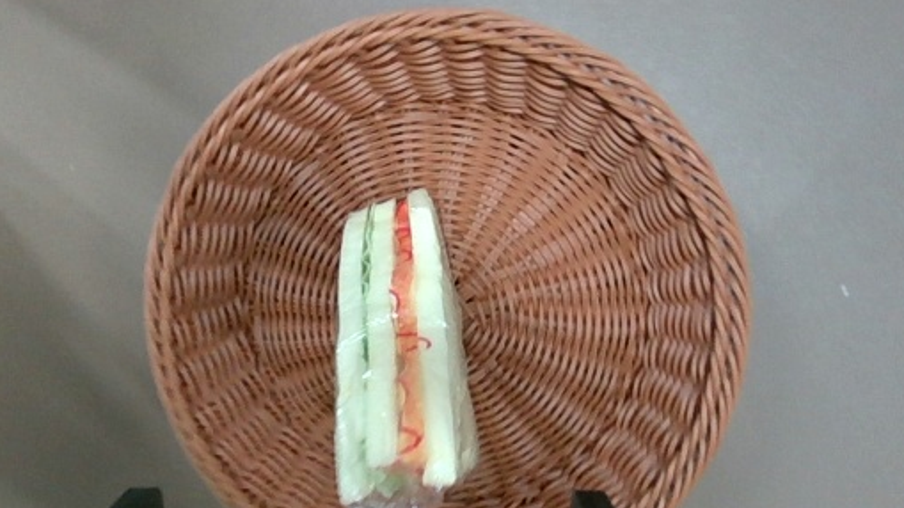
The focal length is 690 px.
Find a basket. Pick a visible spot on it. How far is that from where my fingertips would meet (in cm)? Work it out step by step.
Where the fingertips would meet: at (372, 499), depth ~ 16.3 cm
Basket: at (599, 261), depth ~ 35.5 cm
Forward = object depth - fingertip depth = 35.5 - 16.3 = 19.2 cm
Right of the fingertips ~ 10.3 cm
Down from the fingertips ~ -6.1 cm
Total distance = sqrt(forward**2 + right**2 + down**2) = sqrt(19.2**2 + 10.3**2 + (-6.1)**2) = 22.6 cm
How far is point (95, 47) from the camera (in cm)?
38.7
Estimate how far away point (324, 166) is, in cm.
37.1
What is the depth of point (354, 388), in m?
0.291
